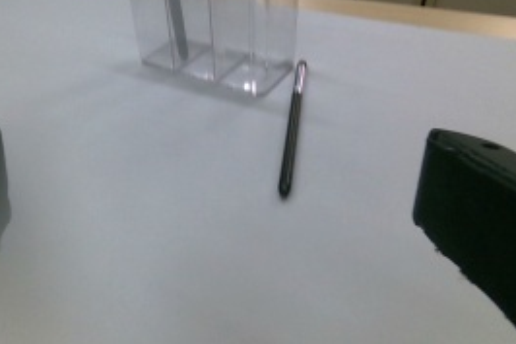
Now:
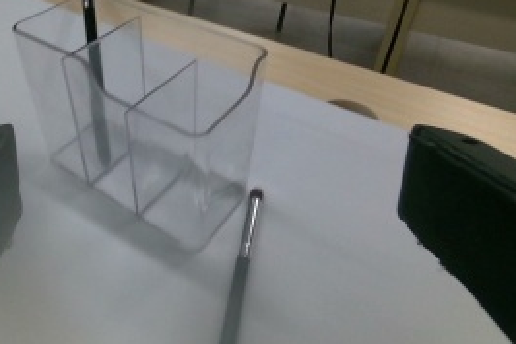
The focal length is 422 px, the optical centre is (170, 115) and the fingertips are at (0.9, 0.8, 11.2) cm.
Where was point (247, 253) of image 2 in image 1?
[300, 92]
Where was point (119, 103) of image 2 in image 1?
[196, 1]
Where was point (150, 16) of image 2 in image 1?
out of view
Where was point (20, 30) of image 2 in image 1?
out of view
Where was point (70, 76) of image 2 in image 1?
out of view
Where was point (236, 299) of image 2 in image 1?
[295, 115]
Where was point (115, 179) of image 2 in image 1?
[196, 66]
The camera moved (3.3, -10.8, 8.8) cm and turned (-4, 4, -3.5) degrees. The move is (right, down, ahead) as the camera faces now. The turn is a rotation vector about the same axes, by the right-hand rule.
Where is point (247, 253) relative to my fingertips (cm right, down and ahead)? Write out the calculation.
Match in image 1: (300, 92)
Lens distortion: small
Corrected for the turn = (300, 92) rotated by (4, -4, 3.5) degrees = (271, 70)
Disparity in y = 70 - 253 = -183 px
Pixels from centre = 70 - 115 = -45 px
Depth = (focal length * move down - pixels from centre * move ahead) / disparity = (422 * (-10.8) - (-45) * 8.8) / (-183) = (-4557.6 - (-396)) / (-183) = -4161.6 / (-183) = 22.7 cm
Right of the camera = (x - centre x) * depth / focal length = (247 - 170) * 22.7 / 422 = 4.1 cm
Down from the camera = (y - centre y) * depth / focal length = (253 - 115) * 22.7 / 422 = 7.4 cm
Offset = (right, down, depth) - fingertips = (4.1, 7.4, 22.7) - (0.9, 0.8, 11.2) = (3.2, 6.6, 11.5) cm
Would the fingertips close on that exact spot? no
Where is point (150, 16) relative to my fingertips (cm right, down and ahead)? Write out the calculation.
Match in image 1: out of view, so can't triangulate
Estimated depth ≈ 24.0 cm
Right of the camera = (x - centre x) * depth / focal length = (150 - 170) * 24.0 / 422 = -1.1 cm
Down from the camera = (y - centre y) * depth / focal length = (16 - 115) * 24.0 / 422 = -5.6 cm
Offset = (right, down, depth) - fingertips = (-1.1, -5.6, 24.0) - (0.9, 0.8, 11.2) = (-2.0, -6.4, 12.8) cm
Would the fingertips close on that exact spot? no
